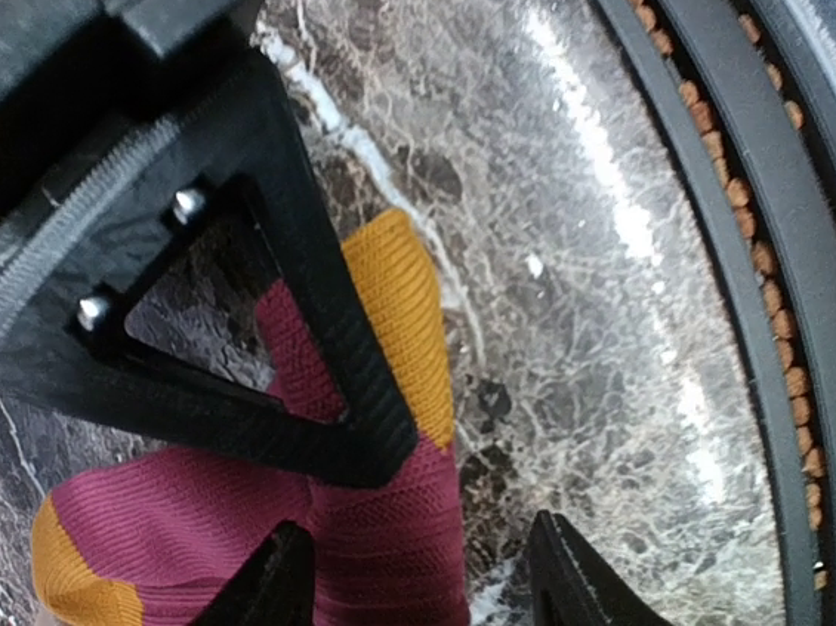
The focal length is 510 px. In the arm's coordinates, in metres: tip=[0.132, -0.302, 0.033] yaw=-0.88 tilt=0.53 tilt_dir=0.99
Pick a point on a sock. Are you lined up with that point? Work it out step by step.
Sock: at (388, 543)
Spot straight below the gripper: (427, 532)
Error right in the image ≈ -0.008 m
Error up in the image ≈ -0.003 m
Image right, in the arm's axes = (cos(yaw), sin(yaw)) = (cos(-0.88), sin(-0.88)) = (0.637, -0.771)
Image up, in the arm's axes = (-sin(yaw), cos(yaw)) = (0.771, 0.637)
Move = error right · image right + error up · image up = -0.008 · (0.637, -0.771) + (-0.003) · (0.771, 0.637) = (-0.007, 0.004) m
New position = tip + move = (0.132, -0.302) + (-0.007, 0.004) = (0.125, -0.298) m
Distance to move = √((-0.007)² + 0.004²) = 0.008 m
Lined up (within 0.02 m)? 0.008 < 0.02, so yes
